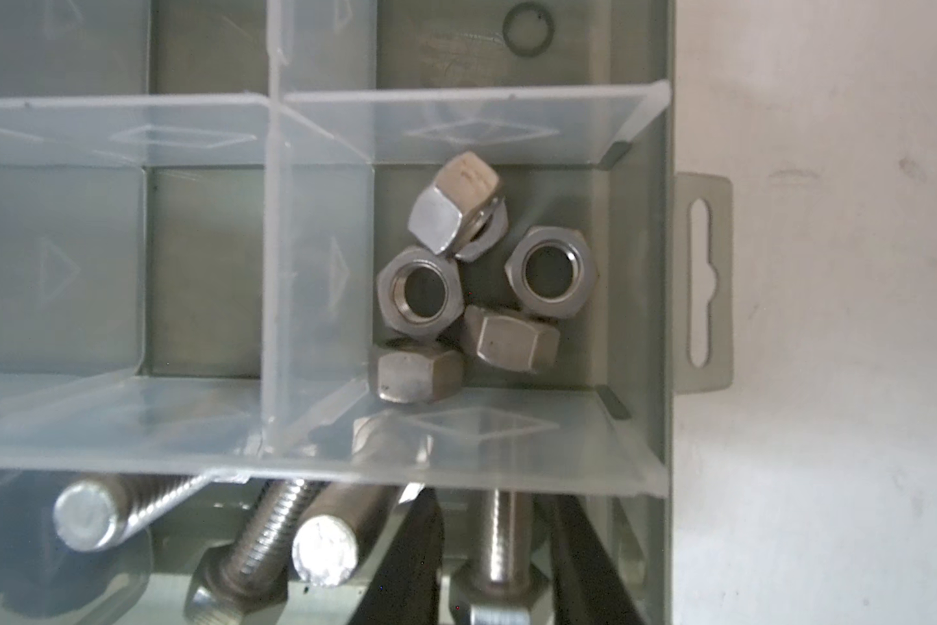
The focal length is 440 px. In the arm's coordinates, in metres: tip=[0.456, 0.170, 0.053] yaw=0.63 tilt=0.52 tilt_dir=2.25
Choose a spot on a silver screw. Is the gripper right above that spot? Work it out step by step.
Silver screw: at (106, 507)
Going straight down, the gripper lands at: (493, 482)
Offset right in the picture ≈ -0.073 m
Offset up in the picture ≈ 0.006 m (measured in the arm's xy plane; from this camera angle, the point appears below the landing spot)
Picture right, in the arm's axes = (cos(yaw), sin(yaw)) = (cos(0.63), sin(0.63)) = (0.808, 0.589)
Picture up, in the arm's axes = (-sin(yaw), cos(yaw)) = (-0.589, 0.808)
Move = offset right × picture right + offset up × picture up = -0.073 × (0.808, 0.589) + 0.006 × (-0.589, 0.808) = (-0.063, -0.038) m
Goal = tip + move = (0.456, 0.170) + (-0.063, -0.038) = (0.393, 0.132) m
Length of the move = √((-0.063)² + (-0.038)²) = 0.074 m
Lined up (within 0.02 m)? 0.074 ≥ 0.02, so no
